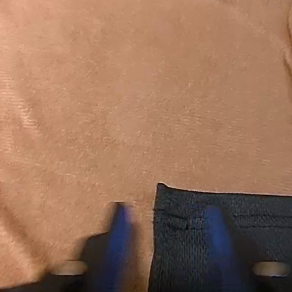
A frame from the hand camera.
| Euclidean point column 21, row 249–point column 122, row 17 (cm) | 14 |
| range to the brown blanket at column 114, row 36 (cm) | 17 |
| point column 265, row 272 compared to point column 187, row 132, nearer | point column 265, row 272 |
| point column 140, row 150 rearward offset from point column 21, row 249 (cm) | 3 |
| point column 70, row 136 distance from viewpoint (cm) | 14 |
